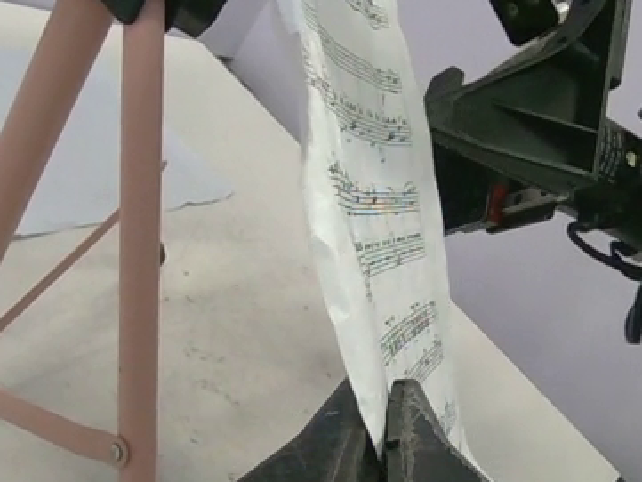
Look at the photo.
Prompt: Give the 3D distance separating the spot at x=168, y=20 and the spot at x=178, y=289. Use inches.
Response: 12.9 in

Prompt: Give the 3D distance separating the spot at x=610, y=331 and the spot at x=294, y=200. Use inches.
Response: 13.9 in

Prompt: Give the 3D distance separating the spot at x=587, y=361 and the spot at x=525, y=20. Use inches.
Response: 18.4 in

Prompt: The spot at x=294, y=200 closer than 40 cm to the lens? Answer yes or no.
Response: no

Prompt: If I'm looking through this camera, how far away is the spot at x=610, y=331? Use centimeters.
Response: 76.9 cm

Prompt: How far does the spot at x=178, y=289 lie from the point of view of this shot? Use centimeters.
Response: 57.2 cm

